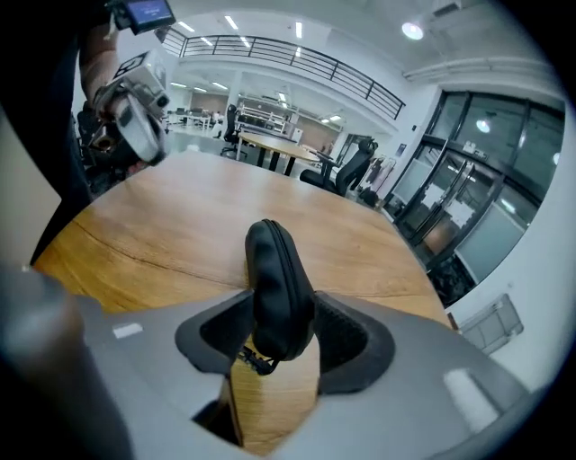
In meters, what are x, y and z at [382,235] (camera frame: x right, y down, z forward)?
(0.353, 0.037, 0.434)

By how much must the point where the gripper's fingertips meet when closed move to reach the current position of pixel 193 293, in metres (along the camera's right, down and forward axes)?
(-0.095, 0.023, 0.021)

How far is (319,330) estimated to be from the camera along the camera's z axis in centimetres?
9.0

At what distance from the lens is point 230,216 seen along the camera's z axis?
250 millimetres

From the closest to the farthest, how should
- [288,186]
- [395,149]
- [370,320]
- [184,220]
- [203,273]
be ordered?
[370,320]
[203,273]
[184,220]
[288,186]
[395,149]

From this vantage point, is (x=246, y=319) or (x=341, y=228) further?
(x=341, y=228)

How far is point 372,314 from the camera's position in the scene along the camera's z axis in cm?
6.0

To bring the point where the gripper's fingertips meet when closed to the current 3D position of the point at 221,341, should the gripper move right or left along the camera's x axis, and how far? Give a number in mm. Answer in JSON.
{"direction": "left", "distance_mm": 32}

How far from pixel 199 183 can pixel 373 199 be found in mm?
3956

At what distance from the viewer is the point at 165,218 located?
186 millimetres

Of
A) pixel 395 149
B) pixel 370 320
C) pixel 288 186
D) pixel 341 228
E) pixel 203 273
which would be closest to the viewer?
pixel 370 320

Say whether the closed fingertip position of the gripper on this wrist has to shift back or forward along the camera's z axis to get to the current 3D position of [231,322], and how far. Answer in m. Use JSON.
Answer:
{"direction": "back", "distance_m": 0.030}

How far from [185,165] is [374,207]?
4.032 meters

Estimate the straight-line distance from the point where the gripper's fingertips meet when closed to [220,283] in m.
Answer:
0.085

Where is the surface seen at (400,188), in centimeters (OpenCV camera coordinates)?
(307.3, -100.0, 293.7)

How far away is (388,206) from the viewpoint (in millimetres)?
3245

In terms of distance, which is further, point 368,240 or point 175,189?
point 368,240

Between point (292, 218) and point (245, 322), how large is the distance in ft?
0.808

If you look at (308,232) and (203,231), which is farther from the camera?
(308,232)

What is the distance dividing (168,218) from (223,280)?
0.483ft

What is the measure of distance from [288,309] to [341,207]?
0.451 m

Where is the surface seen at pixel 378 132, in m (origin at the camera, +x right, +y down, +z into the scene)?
(2.866, -2.850, 3.205)

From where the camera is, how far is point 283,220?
0.977 feet

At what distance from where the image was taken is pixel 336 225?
0.360 m

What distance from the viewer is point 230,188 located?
0.327 meters

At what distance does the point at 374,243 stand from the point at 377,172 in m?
4.080

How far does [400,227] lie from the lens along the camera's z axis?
2.769m
